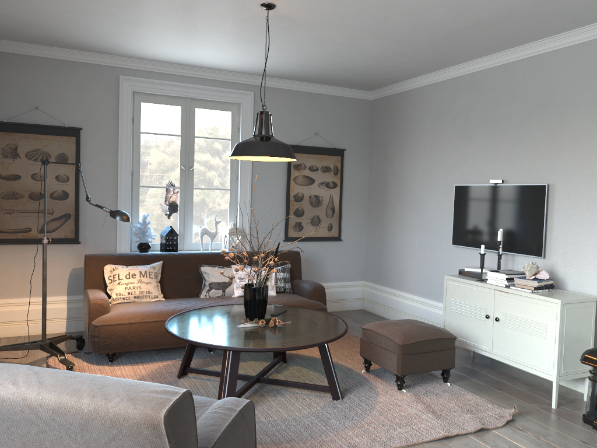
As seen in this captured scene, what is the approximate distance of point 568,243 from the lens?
4043 mm

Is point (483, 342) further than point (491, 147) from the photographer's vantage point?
No

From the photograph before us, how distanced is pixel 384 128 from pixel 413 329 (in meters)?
3.10

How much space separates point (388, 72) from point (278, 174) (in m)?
1.66

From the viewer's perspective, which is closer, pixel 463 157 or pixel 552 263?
pixel 552 263

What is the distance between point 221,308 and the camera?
13.6 ft

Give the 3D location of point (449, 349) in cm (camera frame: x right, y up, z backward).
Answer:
(113, -96, -386)

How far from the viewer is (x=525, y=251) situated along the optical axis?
436cm

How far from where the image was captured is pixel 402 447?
293 cm

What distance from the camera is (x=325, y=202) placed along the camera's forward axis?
627 cm

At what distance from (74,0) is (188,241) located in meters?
2.70

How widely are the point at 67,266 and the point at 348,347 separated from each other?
2.85m

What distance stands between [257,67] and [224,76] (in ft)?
1.50

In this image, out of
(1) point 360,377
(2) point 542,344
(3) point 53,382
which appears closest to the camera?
(3) point 53,382

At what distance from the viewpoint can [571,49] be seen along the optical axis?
404cm

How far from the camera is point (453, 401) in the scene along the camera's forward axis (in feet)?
11.7

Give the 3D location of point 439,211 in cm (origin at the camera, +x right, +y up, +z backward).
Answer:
(147, 10, -538)

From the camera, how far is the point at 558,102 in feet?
13.6

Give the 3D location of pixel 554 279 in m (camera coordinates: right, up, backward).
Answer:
(2.06, -0.47, -4.16)

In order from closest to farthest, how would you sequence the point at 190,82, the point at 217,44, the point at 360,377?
1. the point at 360,377
2. the point at 217,44
3. the point at 190,82

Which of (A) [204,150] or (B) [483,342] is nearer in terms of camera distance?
(B) [483,342]

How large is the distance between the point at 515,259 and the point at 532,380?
100 cm

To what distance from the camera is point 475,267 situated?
457 cm
